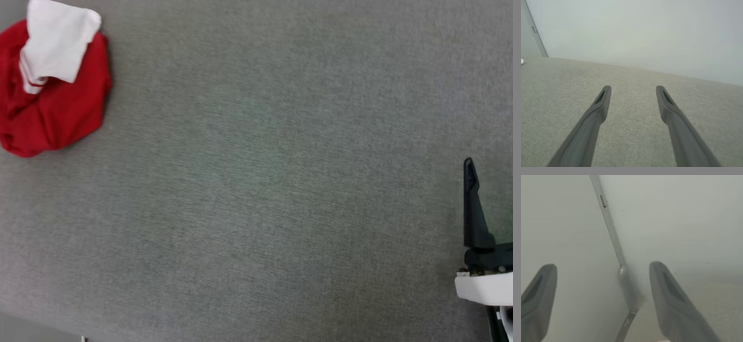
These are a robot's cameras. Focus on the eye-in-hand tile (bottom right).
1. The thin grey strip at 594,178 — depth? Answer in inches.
19.9
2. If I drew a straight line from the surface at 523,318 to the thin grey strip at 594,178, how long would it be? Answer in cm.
47.9
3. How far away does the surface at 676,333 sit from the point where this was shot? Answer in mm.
78
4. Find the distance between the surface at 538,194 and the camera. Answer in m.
0.380
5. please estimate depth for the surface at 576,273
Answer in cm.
50.0
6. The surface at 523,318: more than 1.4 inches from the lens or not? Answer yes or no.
Yes
